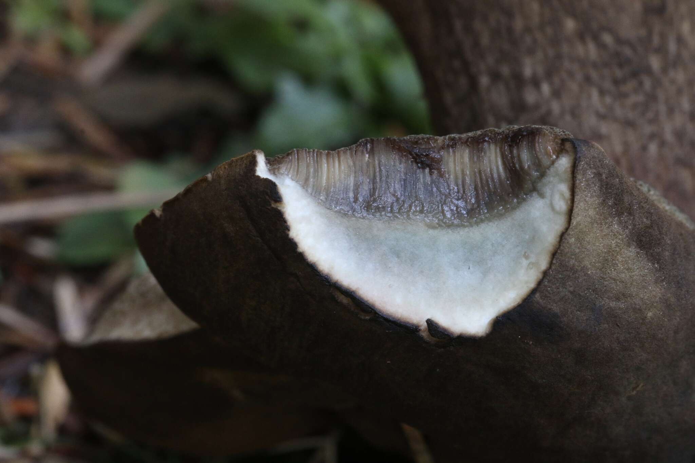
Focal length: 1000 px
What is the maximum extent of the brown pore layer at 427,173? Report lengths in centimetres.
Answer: 3.5
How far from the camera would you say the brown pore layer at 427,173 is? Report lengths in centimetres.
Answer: 12.9
